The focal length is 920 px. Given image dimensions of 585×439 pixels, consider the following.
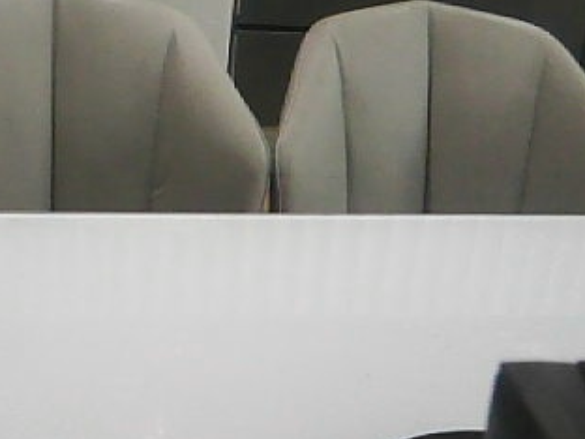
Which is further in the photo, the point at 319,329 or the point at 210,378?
the point at 319,329

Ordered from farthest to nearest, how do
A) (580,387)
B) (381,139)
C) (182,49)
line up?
(381,139), (182,49), (580,387)

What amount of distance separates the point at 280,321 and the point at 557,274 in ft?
0.940

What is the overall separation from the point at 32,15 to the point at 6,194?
0.220 meters

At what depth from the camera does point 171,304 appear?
717 millimetres

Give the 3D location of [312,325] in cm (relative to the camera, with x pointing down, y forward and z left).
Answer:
(8.2, 71.6, -1.5)

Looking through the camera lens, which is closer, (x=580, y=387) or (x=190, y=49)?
(x=580, y=387)

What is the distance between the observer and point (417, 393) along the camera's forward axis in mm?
643

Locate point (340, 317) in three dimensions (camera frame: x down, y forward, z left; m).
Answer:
(0.077, 0.731, -0.037)

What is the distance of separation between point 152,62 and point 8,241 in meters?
0.395

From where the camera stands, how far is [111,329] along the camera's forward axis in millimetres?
673

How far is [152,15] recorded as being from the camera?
1.141m

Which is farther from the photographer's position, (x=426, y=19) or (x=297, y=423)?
(x=426, y=19)

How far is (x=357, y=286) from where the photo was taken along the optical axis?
0.788 meters

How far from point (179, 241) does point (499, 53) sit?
62.0 cm

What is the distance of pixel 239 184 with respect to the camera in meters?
1.091

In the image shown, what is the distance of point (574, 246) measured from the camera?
0.926 metres

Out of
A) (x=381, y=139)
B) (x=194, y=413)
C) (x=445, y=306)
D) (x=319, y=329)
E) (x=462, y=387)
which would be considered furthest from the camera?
(x=381, y=139)

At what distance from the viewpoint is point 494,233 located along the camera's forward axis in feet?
3.066

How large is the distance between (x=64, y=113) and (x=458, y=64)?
0.529 metres

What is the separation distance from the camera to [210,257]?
0.810 m

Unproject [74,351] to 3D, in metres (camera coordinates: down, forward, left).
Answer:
(0.093, 0.639, 0.154)

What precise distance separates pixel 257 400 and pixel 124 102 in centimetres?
59.9
